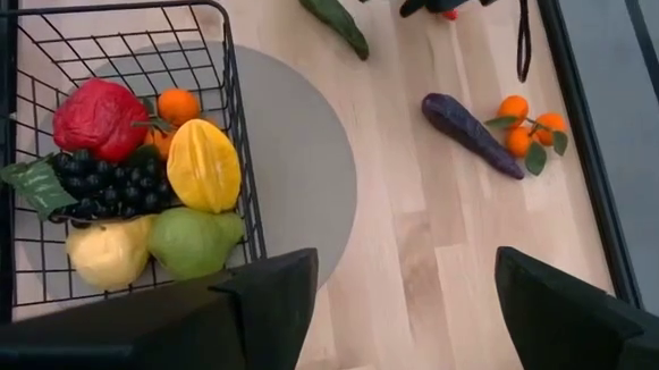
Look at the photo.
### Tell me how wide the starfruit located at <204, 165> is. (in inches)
2.9 inches wide.

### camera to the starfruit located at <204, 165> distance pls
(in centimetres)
That's 37.3 centimetres.

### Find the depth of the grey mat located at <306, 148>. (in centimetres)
The depth is 46.8 centimetres.

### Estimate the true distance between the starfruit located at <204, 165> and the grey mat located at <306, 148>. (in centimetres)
13.5 centimetres

